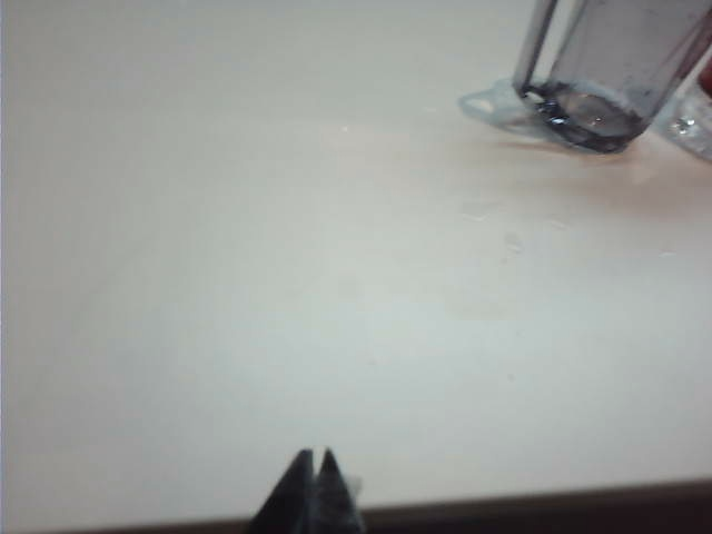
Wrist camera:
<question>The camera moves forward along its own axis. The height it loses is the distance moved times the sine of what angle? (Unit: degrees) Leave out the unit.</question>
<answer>51</answer>
